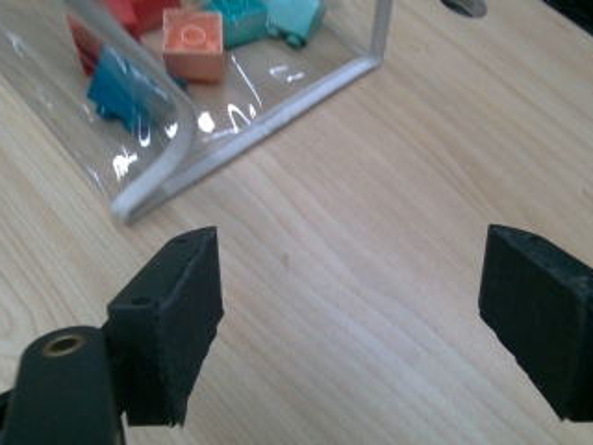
* **the orange block at (193, 41) distance from viewpoint:** 22.2 cm
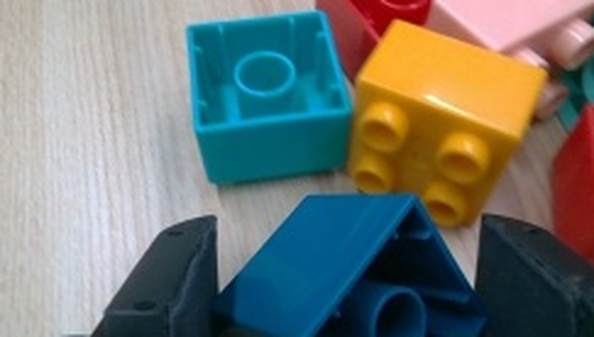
* **pixel (169, 335) distance from viewpoint:** 6.4 cm
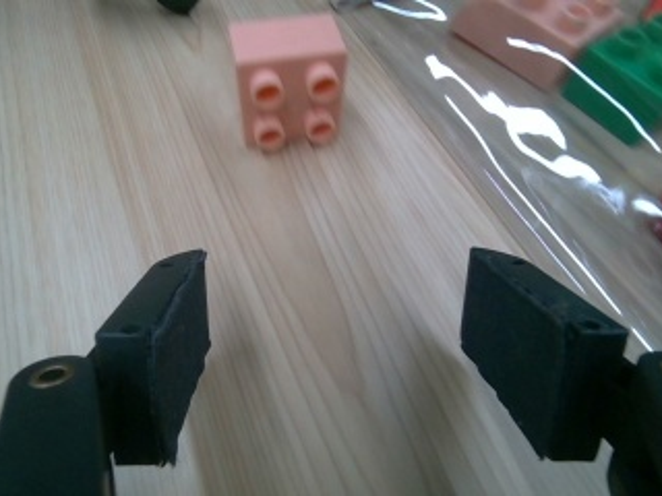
* **pixel (323, 317) distance from viewpoint:** 11.5 cm
